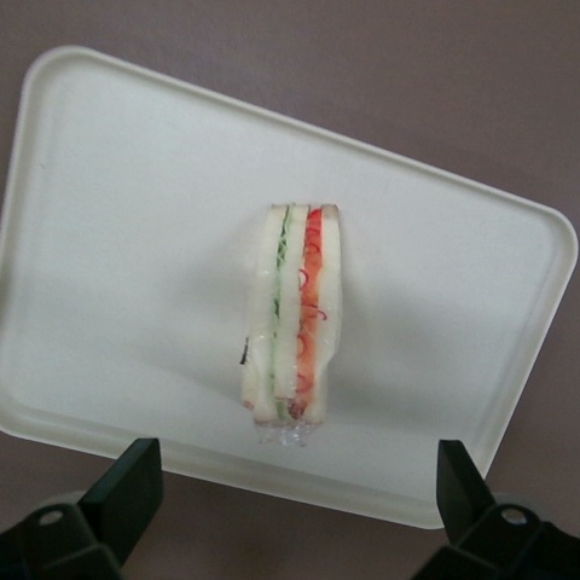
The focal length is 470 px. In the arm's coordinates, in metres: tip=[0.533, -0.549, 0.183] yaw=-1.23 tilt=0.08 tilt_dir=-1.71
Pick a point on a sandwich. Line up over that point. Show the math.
Sandwich: pixel (295, 319)
Where the gripper would land: (302, 361)
Offset right in the picture ≈ -0.003 m
Offset up in the picture ≈ 0.018 m
Picture right, in the arm's axes = (cos(yaw), sin(yaw)) = (cos(-1.23), sin(-1.23)) = (0.334, -0.942)
Picture up, in the arm's axes = (-sin(yaw), cos(yaw)) = (0.942, 0.334)
Move = offset right · picture right + offset up · picture up = -0.003 · (0.334, -0.942) + 0.018 · (0.942, 0.334) = (0.016, 0.009) m
Target = tip + move = (0.533, -0.549) + (0.016, 0.009) = (0.549, -0.540) m
Length of the move = √(0.016² + 0.009²) = 0.018 m
Lined up before moving (within 0.02 m)? 0.018 < 0.02, so yes
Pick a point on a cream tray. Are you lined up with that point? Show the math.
Cream tray: pixel (119, 231)
Where the gripper would land: (302, 361)
Offset right in the picture ≈ -0.121 m
Offset up in the picture ≈ 0.064 m
Picture right, in the arm's axes = (cos(yaw), sin(yaw)) = (cos(-1.23), sin(-1.23)) = (0.334, -0.942)
Picture up, in the arm's axes = (-sin(yaw), cos(yaw)) = (0.942, 0.334)
Move = offset right · picture right + offset up · picture up = -0.121 · (0.334, -0.942) + 0.064 · (0.942, 0.334) = (0.020, 0.135) m
Target = tip + move = (0.533, -0.549) + (0.020, 0.135) = (0.553, -0.414) m
Length of the move = √(0.020² + 0.135²) = 0.136 m
Lined up (within 0.02 m)? 0.136 ≥ 0.02, so no
